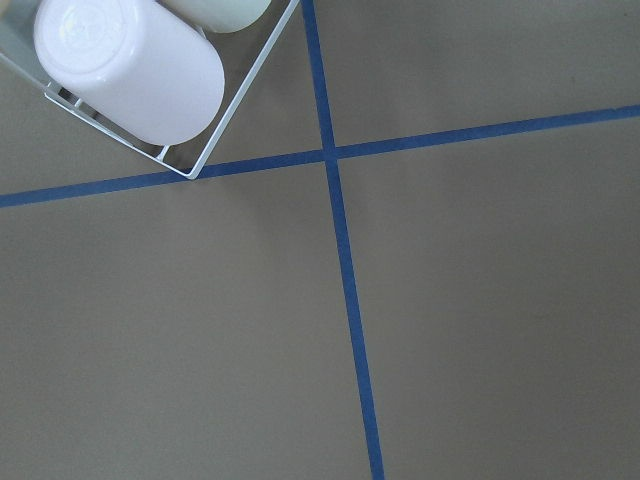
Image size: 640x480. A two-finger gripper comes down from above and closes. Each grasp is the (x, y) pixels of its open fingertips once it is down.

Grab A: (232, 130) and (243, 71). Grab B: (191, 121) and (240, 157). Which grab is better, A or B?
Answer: B

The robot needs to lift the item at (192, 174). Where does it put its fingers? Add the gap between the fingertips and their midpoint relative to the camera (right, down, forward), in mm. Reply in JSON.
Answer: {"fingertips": [[218, 103], [245, 119]], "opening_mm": 25, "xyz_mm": [-71, -105, 372]}

